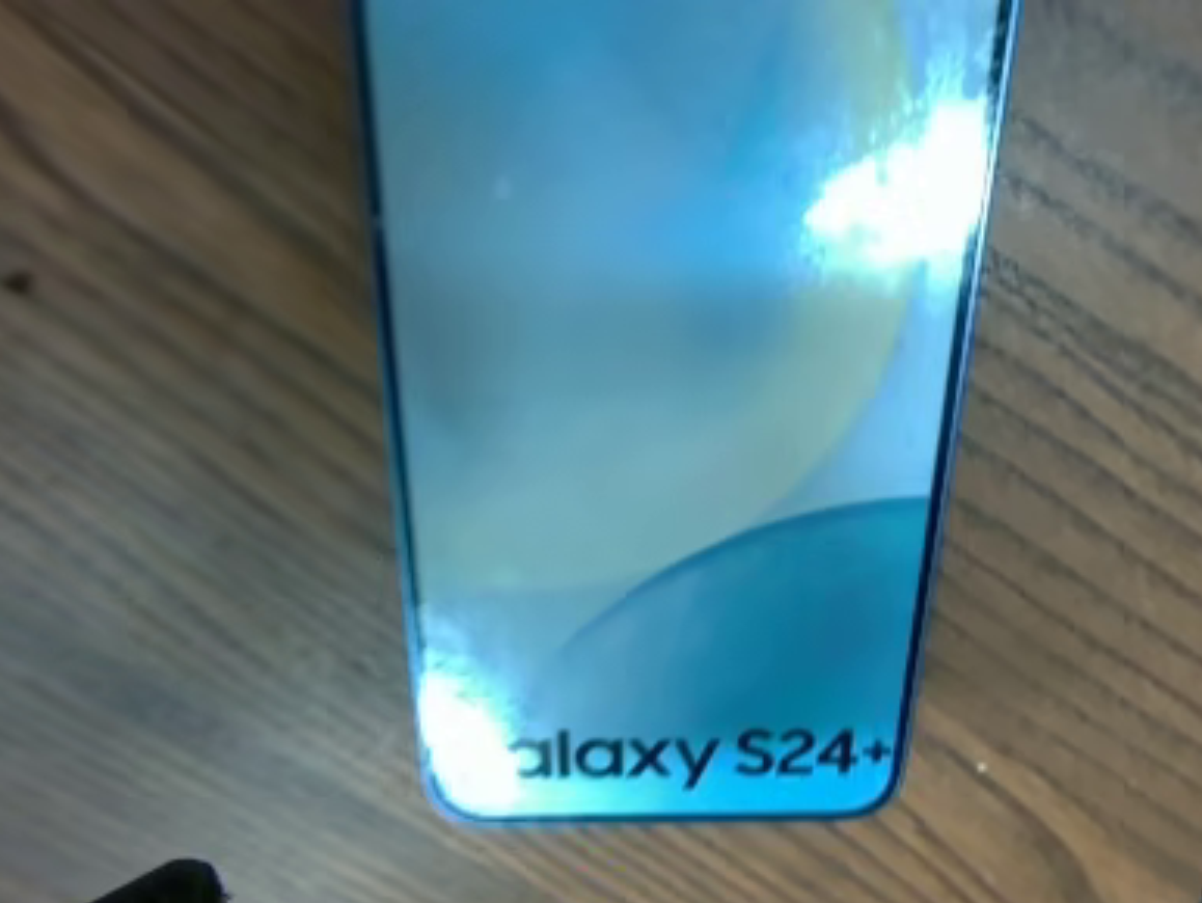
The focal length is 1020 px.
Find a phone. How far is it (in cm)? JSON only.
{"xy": [680, 175], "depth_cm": 12.0}
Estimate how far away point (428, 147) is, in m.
0.116
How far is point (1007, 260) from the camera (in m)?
0.136
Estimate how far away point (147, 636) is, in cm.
14.9
